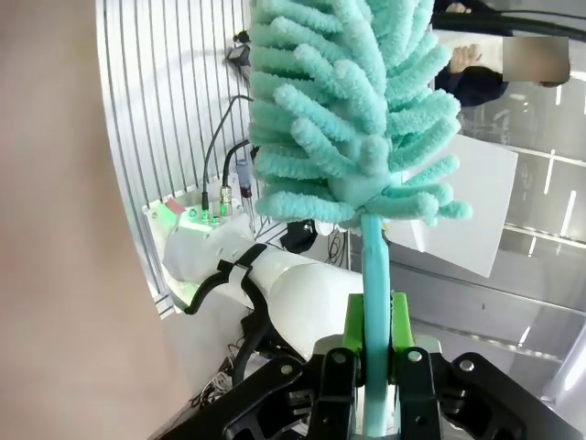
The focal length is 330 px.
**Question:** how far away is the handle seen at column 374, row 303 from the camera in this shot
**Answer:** 10.9 centimetres

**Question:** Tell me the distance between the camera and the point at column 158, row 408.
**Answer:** 47.5 centimetres

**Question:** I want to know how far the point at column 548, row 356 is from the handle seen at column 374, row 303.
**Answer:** 326.0 centimetres

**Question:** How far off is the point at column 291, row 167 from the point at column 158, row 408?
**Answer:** 54.2 centimetres

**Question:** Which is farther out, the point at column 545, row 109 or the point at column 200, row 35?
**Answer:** the point at column 545, row 109

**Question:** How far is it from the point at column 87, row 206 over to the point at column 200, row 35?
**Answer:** 41.9 centimetres

